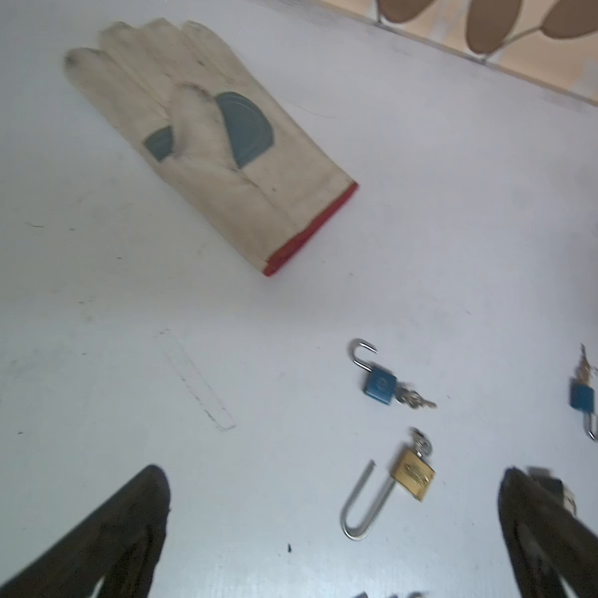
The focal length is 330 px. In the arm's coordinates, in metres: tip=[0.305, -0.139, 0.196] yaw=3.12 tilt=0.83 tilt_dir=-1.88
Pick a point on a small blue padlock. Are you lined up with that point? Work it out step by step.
Small blue padlock: pixel (383, 387)
Going straight down, the gripper lands at: (261, 443)
Error right in the image ≈ 0.099 m
Error up in the image ≈ 0.041 m
Image right, in the arm's axes = (cos(yaw), sin(yaw)) = (cos(3.12), sin(3.12)) = (-1.000, 0.022)
Image up, in the arm's axes = (-sin(yaw), cos(yaw)) = (-0.022, -1.000)
Move = error right × image right + error up × image up = 0.099 × (-1.000, 0.022) + 0.041 × (-0.022, -1.000) = (-0.100, -0.039) m
Target = tip + move = (0.305, -0.139) + (-0.100, -0.039) = (0.205, -0.178) m
Length of the move = √((-0.100)² + (-0.039)²) = 0.107 m
Lined up (within 0.02 m)? 0.107 ≥ 0.02, so no
